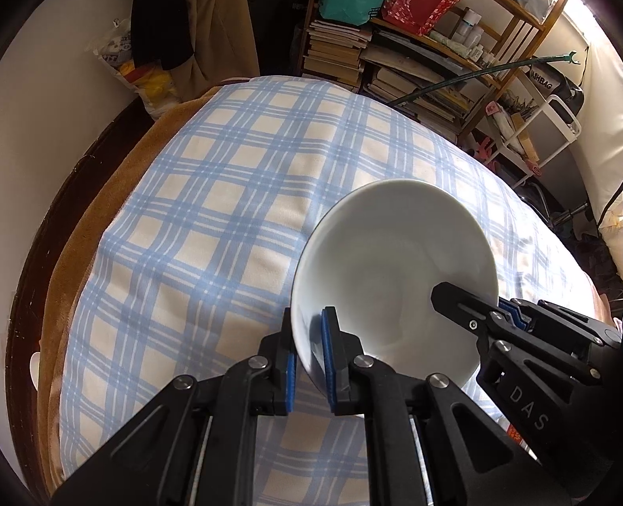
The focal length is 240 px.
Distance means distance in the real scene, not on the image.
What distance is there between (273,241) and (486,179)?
11.15 inches

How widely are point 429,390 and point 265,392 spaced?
52 millimetres

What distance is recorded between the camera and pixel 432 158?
0.773 ft

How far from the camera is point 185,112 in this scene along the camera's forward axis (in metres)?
0.250

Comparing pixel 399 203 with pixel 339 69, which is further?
pixel 339 69

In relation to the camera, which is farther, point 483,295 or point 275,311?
point 275,311

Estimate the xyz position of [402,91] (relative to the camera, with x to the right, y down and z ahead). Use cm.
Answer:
(31.3, -55.1, 66.0)

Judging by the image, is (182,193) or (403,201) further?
(182,193)

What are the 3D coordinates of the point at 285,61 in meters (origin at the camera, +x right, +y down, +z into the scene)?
(-0.089, -0.664, 0.656)

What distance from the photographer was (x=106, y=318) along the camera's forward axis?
0.138 metres

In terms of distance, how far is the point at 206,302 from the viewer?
0.492 ft

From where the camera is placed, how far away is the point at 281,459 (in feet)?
0.384

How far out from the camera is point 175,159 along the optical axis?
0.203 meters

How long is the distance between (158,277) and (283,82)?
0.274 m

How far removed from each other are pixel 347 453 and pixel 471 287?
0.448ft

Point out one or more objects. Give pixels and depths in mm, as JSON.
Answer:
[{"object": "checked cloth", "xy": [219, 215], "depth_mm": 181}, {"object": "white bowl", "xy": [392, 271], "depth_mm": 137}]

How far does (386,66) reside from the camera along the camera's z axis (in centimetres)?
60.4

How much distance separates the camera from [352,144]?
0.219 metres
